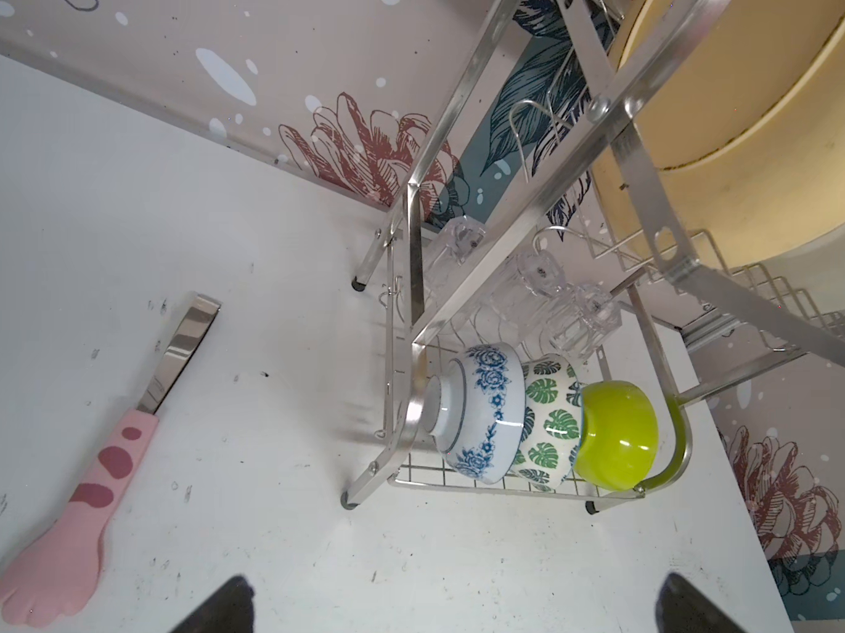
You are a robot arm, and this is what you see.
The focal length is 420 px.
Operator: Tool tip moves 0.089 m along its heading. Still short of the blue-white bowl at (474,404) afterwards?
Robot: yes
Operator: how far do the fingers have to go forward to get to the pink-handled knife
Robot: 0.10 m
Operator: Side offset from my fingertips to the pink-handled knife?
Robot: left 0.23 m
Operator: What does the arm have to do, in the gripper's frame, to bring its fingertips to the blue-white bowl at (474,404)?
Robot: right 0.02 m, down 0.09 m and forward 0.21 m
